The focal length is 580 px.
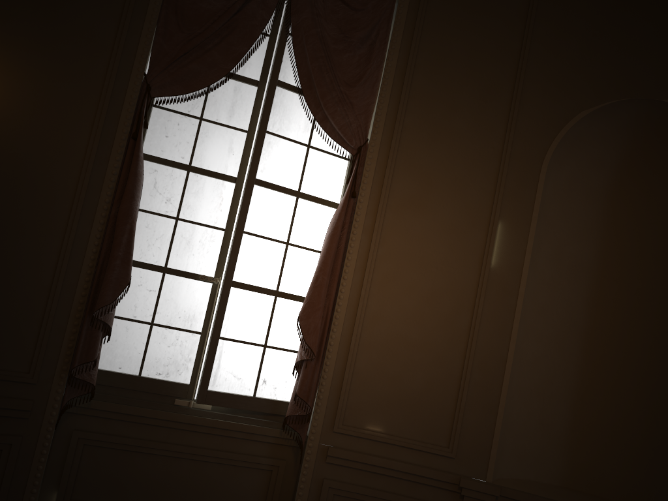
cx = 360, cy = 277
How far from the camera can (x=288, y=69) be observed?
3524 millimetres

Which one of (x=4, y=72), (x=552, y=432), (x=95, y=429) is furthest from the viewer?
(x=552, y=432)

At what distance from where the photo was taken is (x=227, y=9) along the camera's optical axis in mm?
3269

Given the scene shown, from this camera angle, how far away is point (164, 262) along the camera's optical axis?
3.38 meters

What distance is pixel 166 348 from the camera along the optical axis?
3.36m

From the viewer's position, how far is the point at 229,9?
3260 millimetres

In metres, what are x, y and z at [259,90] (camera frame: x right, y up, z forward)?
(-0.62, 1.15, 3.55)

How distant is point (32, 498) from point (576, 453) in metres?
2.99

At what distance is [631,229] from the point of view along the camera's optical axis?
3569 millimetres

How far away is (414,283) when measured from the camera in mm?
3370

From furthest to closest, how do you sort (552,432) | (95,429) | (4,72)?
(552,432), (95,429), (4,72)

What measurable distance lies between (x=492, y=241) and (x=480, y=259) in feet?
0.41

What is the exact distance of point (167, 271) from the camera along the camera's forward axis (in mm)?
3370

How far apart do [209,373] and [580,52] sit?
2.85 m

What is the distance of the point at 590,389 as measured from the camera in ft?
11.5

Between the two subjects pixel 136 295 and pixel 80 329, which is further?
pixel 136 295

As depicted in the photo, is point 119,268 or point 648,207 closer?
point 119,268

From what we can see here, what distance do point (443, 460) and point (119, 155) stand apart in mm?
2425

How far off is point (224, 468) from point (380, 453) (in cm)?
93

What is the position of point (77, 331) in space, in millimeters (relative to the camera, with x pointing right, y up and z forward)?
(-1466, -282, 2992)

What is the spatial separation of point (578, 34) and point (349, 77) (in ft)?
4.51

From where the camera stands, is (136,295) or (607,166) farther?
(607,166)

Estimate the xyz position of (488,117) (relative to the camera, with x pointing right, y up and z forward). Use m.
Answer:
(0.76, 0.95, 3.45)
